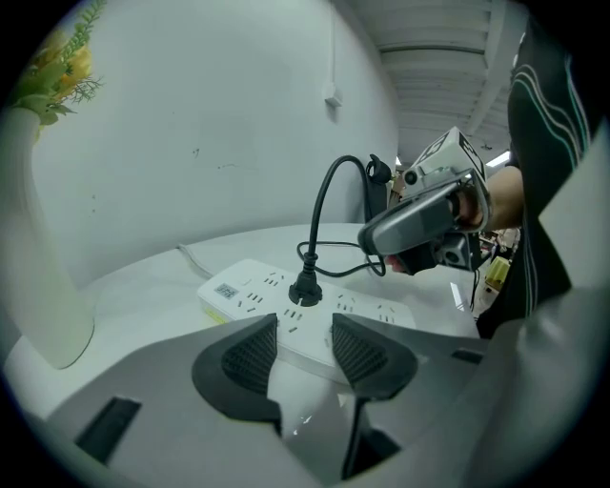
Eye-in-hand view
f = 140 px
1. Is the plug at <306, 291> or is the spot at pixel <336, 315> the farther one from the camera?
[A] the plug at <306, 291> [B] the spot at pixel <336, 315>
A
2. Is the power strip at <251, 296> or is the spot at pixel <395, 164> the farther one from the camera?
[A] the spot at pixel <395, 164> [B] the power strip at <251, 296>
A
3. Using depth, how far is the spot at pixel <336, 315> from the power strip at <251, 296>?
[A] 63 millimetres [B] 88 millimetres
B
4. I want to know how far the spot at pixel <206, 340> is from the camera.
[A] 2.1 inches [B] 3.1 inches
A
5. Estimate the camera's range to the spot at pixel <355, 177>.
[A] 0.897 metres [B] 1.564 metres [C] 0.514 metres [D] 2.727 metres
A
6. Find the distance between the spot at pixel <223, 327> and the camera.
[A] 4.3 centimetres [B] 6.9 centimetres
B
